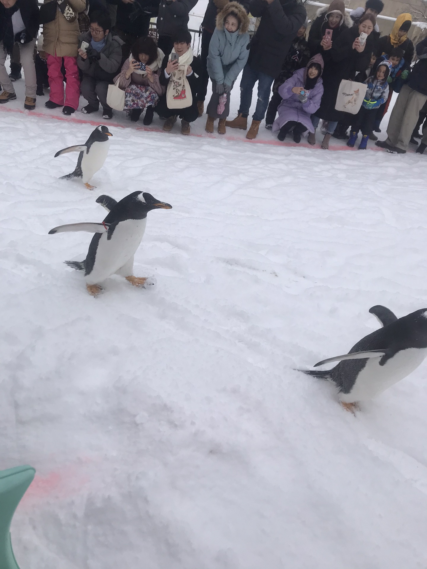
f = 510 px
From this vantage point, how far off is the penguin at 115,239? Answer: Roughly 113.1 in.
